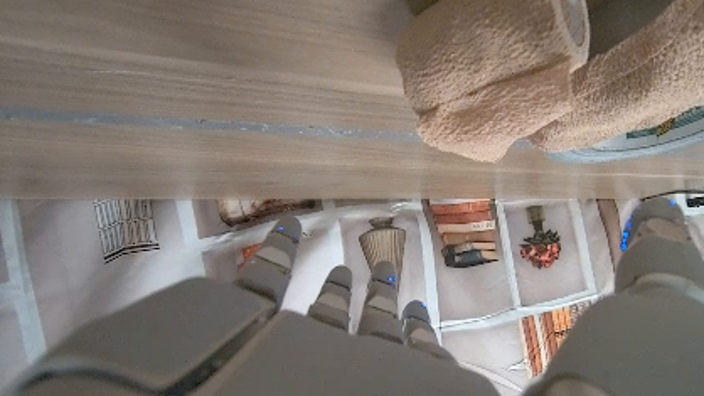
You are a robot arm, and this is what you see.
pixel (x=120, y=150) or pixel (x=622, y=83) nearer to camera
pixel (x=622, y=83)
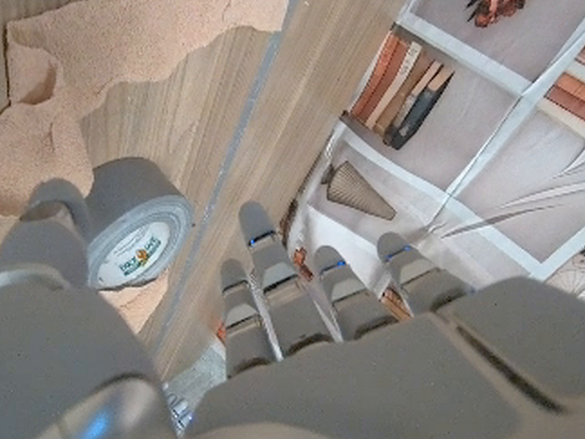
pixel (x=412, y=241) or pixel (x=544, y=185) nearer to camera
pixel (x=544, y=185)
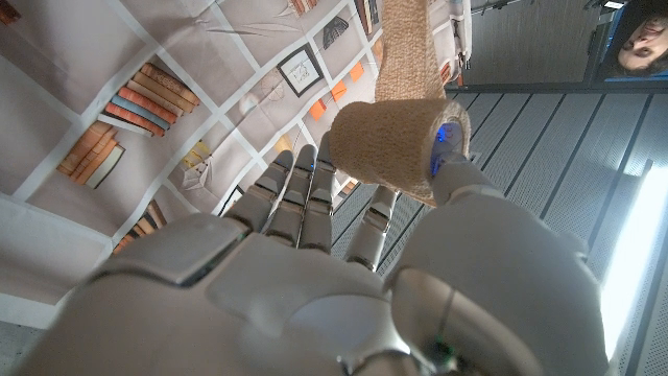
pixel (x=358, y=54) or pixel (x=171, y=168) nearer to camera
pixel (x=171, y=168)
